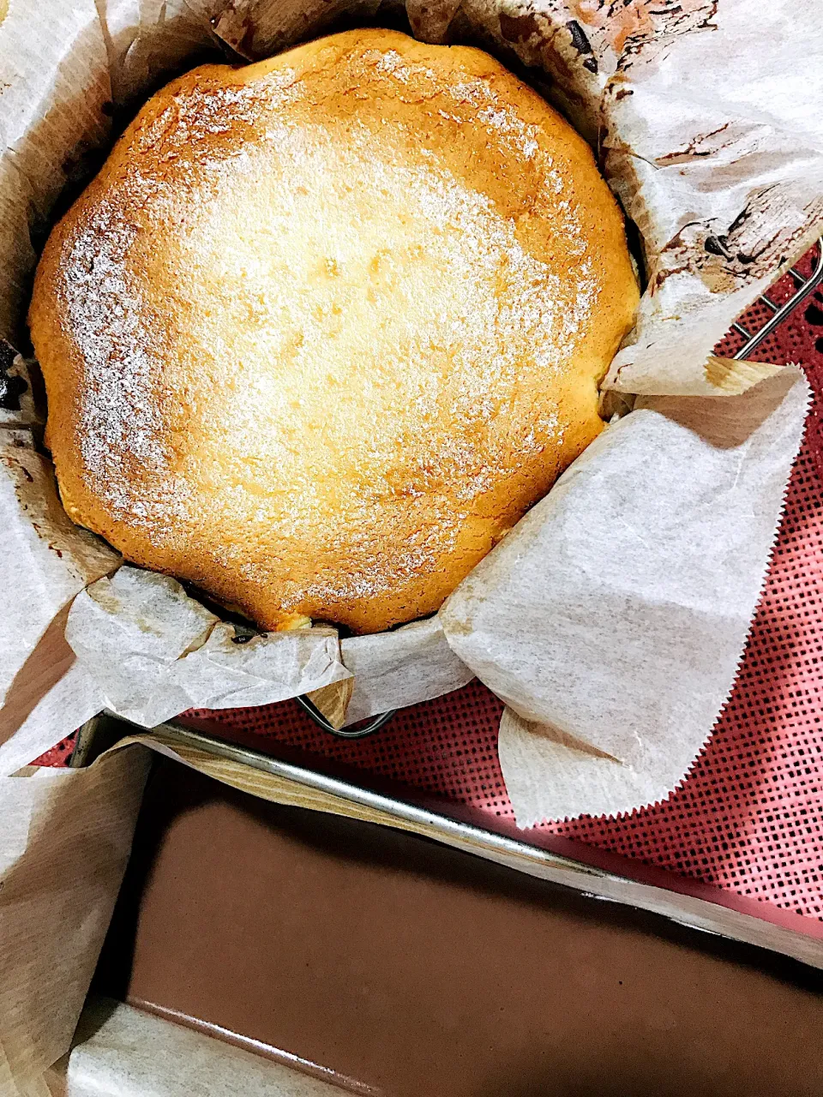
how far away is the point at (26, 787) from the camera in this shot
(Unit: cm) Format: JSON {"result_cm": 40}
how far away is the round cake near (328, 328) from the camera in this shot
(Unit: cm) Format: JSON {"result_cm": 37}
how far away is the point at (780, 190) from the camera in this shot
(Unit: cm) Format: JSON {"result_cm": 36}
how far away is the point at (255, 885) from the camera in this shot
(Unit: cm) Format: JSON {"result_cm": 48}
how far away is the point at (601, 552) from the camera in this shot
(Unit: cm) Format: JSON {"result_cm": 34}
